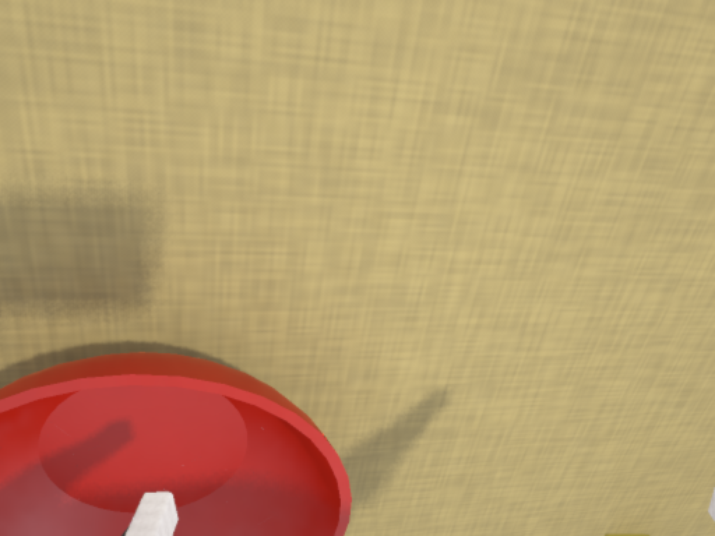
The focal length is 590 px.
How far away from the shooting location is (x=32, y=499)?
0.170 meters

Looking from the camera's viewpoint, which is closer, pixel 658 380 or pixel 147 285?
pixel 147 285

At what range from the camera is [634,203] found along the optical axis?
17.0 centimetres

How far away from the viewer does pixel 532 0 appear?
0.133 meters

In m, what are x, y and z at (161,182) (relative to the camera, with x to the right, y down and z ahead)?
(-0.045, -0.020, 0.137)

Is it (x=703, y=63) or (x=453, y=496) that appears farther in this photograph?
(x=453, y=496)

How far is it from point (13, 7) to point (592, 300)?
0.554 ft

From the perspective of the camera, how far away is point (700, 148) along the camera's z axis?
16.4 cm

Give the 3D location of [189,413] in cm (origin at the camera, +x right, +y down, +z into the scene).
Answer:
(-4.8, 4.2, 17.1)

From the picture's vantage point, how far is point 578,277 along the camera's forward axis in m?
0.180

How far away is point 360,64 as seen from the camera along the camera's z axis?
0.132 metres

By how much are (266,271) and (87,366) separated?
1.93 inches

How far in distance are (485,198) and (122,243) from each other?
0.093m

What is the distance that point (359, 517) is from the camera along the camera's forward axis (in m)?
0.220

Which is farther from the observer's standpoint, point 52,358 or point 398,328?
point 398,328

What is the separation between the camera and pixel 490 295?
0.579 feet

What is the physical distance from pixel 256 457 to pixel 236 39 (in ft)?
0.399

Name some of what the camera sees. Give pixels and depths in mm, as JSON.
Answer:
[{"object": "bowl", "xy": [162, 447], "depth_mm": 175}]
